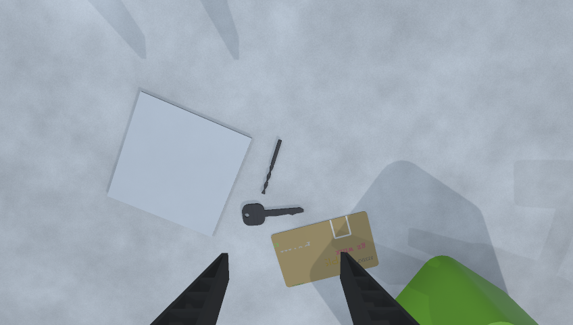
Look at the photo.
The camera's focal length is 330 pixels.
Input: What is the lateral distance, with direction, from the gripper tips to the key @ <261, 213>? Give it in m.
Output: left 0.020
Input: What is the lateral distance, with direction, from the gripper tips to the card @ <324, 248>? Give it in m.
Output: right 0.035
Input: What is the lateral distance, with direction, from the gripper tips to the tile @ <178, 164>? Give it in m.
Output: left 0.088
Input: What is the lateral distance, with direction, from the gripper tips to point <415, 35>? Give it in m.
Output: right 0.099
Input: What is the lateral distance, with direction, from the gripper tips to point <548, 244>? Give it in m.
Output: right 0.231
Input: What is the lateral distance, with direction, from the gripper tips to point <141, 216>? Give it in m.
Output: left 0.125
